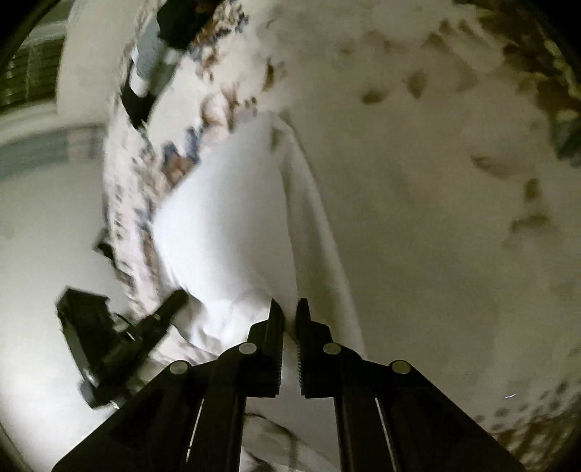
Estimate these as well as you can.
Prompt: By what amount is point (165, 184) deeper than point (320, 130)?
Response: It's 0.154 m deeper.

